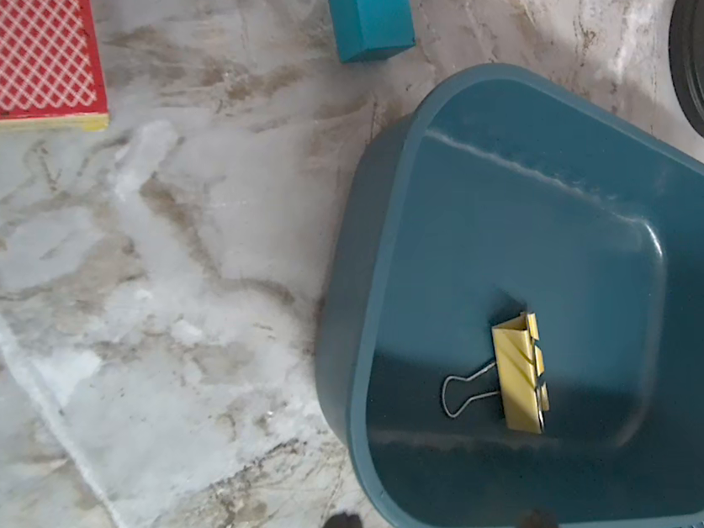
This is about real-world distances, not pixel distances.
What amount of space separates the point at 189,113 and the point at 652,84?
281 mm

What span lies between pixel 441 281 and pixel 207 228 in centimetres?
10.6

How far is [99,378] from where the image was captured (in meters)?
0.215

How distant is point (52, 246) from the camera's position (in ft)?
0.678

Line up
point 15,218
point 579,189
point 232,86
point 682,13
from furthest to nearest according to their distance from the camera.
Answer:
point 682,13 > point 579,189 > point 232,86 > point 15,218

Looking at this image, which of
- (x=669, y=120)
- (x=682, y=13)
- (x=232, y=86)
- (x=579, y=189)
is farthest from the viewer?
(x=669, y=120)

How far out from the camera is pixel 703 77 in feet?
1.065

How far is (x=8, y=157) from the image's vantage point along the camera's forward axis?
0.199 metres

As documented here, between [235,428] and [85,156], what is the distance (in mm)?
108

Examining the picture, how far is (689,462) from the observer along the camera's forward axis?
28.6cm

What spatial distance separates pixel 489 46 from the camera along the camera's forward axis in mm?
274

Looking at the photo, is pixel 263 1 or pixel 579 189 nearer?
pixel 263 1

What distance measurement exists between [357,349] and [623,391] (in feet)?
0.678

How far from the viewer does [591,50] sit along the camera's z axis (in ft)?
1.001

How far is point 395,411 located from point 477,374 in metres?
0.046

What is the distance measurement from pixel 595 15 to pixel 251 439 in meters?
0.278

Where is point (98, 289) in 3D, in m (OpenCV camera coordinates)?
(-0.084, 0.007, 0.213)

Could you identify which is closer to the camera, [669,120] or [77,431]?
[77,431]

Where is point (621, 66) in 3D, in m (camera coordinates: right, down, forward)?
(0.166, -0.113, 0.317)

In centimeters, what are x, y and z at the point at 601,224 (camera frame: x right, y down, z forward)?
(14.5, -2.1, 30.7)

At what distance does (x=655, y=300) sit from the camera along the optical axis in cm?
32.1

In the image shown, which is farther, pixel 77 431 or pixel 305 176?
pixel 305 176

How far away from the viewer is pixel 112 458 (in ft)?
0.719
